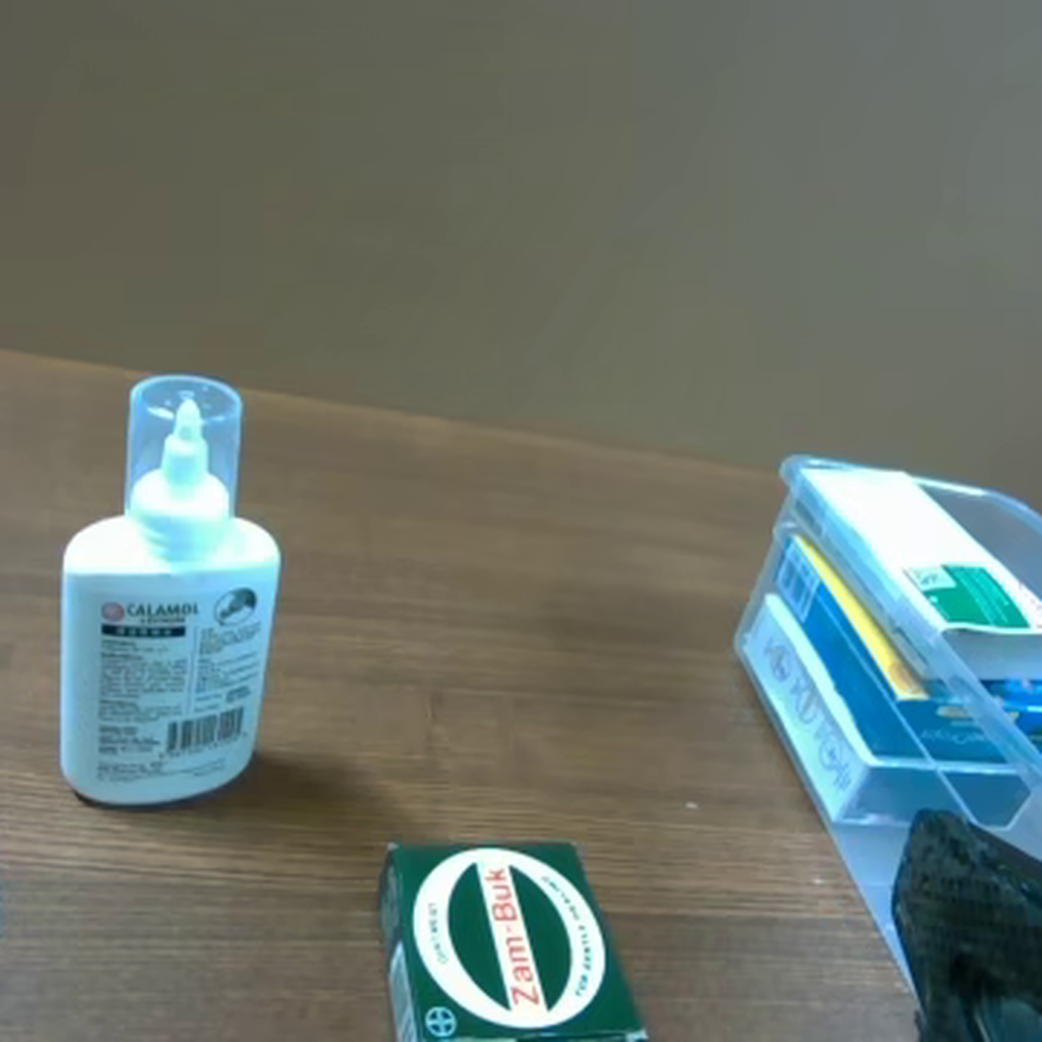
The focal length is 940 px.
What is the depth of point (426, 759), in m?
0.36
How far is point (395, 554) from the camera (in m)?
0.48
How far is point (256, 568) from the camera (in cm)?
27.9
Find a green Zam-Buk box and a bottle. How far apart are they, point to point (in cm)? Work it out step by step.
Green Zam-Buk box: at (496, 936), depth ≈ 26.4 cm
Bottle: at (169, 565), depth ≈ 26.3 cm
Difference in the image plane ≈ 13.9 cm
Depth difference = 26.4 − 26.3 = 0.1 cm
Straight-line distance = √(difference in the image plane² + depth difference²) = √(13.9² + 0.1²) = 13.9 cm
